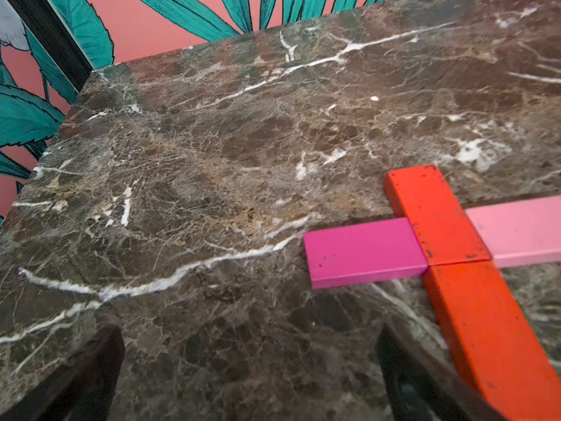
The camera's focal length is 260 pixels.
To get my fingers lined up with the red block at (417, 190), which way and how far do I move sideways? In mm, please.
106 to the right
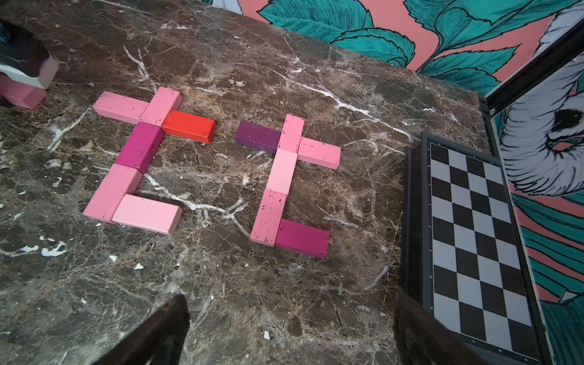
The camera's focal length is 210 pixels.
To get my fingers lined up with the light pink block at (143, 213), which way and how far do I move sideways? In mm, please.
161 to the left
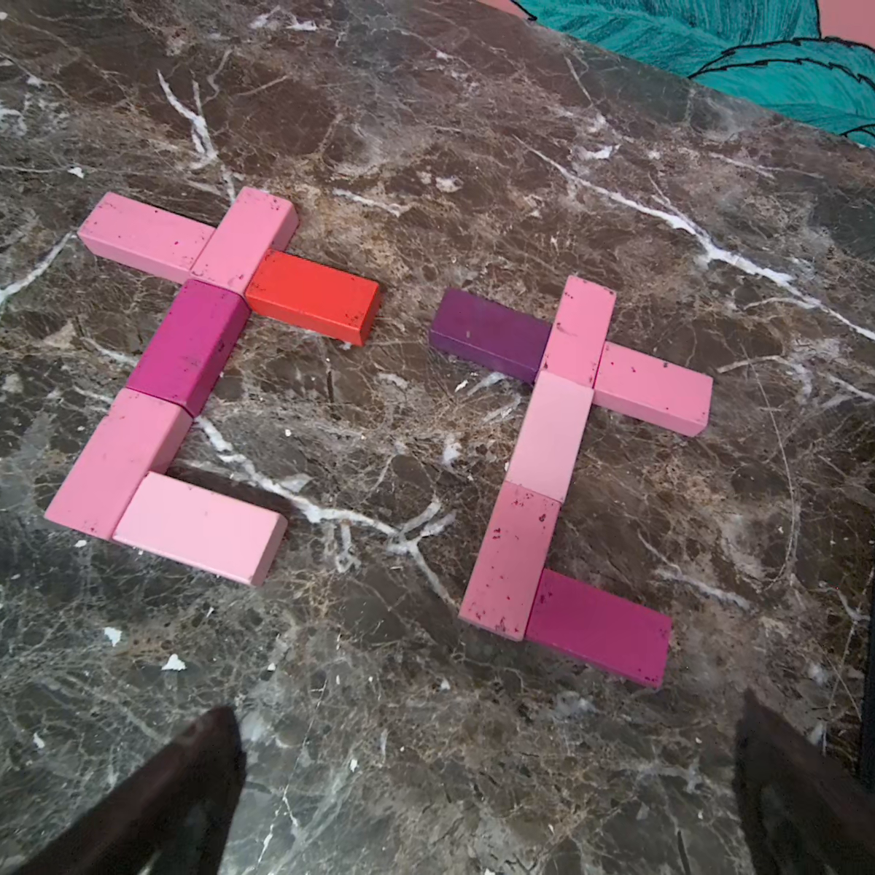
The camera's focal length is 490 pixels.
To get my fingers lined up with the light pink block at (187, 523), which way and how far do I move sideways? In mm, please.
127 to the left
